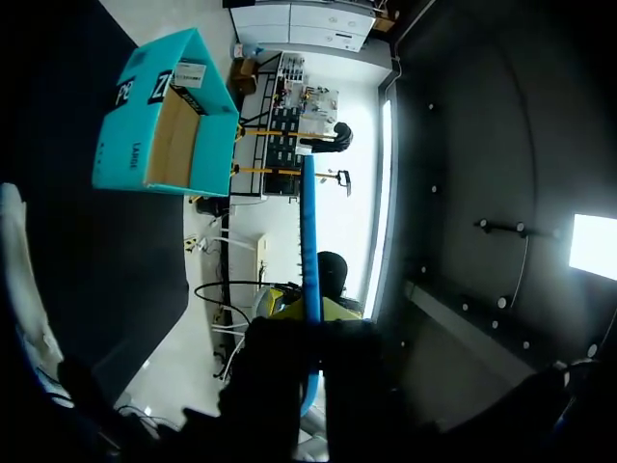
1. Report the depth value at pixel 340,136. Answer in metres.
That's 2.30m.
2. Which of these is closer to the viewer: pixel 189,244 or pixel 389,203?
Looks like pixel 189,244.
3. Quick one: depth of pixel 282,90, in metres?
It's 2.54m away.
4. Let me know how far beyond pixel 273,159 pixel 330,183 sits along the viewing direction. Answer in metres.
0.51m.
